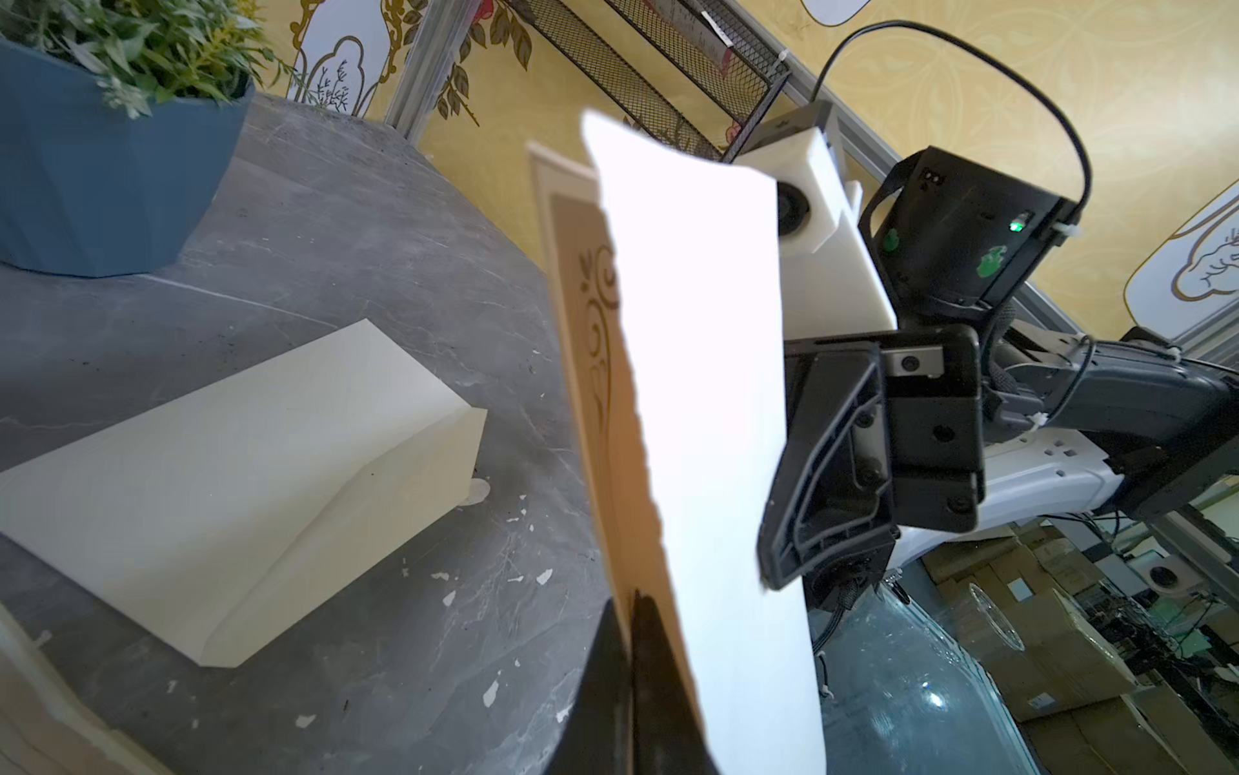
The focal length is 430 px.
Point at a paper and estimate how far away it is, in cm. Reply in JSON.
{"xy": [217, 512], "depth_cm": 21.4}
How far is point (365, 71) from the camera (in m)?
0.622
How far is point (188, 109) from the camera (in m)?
0.214
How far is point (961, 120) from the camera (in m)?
0.542
